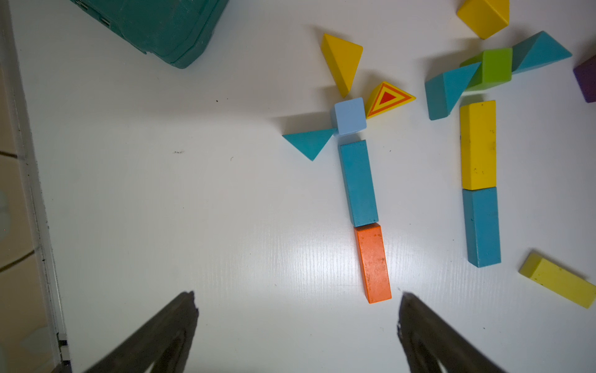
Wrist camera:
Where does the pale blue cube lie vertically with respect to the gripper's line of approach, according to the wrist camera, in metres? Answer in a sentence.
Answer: To bring the jaws onto the pale blue cube vertically in the wrist view, the gripper should travel 0.052 m up.
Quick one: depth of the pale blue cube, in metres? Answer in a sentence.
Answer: The pale blue cube is at a depth of 0.212 m.
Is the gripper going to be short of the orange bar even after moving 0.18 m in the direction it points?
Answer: No
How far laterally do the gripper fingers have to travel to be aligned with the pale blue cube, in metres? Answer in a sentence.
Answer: Taken left-right from the claw, the pale blue cube is located 0.053 m right.
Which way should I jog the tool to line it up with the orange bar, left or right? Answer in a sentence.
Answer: The side of the gripper that the orange bar is on is the right.
